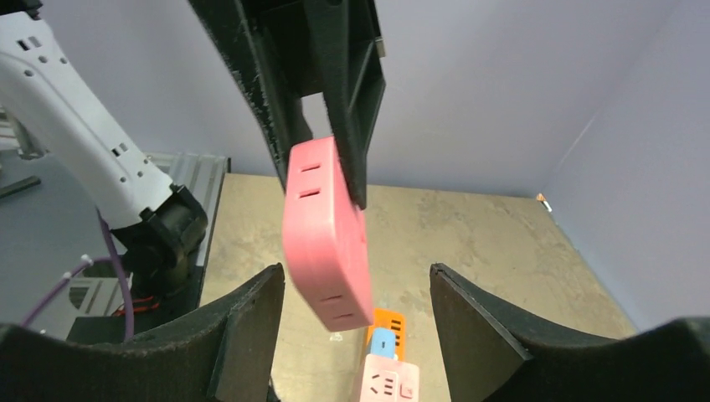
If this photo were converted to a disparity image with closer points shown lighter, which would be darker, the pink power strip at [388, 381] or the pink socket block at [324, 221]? The pink power strip.
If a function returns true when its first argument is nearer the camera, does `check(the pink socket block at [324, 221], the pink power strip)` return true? Yes.
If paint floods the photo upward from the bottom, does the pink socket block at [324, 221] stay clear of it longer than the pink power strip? Yes.
